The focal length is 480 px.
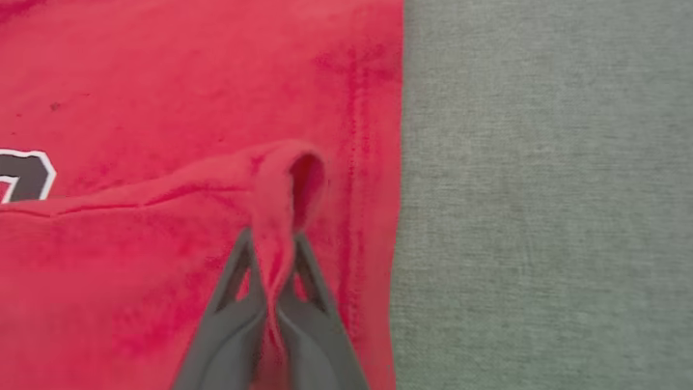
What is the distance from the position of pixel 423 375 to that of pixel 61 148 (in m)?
0.164

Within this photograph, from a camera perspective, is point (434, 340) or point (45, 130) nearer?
point (434, 340)

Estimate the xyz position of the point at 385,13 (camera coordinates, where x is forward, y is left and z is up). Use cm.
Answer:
(20.1, -1.6, 7.6)

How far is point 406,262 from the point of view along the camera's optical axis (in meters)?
0.165

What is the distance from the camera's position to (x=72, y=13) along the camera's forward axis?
0.238 m

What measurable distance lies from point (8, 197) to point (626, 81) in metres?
0.244

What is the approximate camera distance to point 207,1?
226 millimetres

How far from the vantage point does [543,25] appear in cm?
21.0

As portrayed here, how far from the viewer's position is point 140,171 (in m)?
0.177

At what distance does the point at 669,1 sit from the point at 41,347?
274mm

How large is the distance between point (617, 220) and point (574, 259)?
0.020 meters

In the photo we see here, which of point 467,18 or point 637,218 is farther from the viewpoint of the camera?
point 467,18

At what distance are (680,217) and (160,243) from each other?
166 millimetres

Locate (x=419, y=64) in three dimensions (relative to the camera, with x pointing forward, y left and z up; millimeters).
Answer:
(203, -30, 54)

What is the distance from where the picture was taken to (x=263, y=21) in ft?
0.697

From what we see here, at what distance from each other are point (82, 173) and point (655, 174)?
206mm

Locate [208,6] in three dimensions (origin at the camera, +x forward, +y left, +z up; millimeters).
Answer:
(225, 67, 93)

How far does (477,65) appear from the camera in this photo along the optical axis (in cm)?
20.1

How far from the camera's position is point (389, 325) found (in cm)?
15.6

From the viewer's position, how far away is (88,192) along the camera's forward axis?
6.86 inches

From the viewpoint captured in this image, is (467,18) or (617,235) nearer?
(617,235)
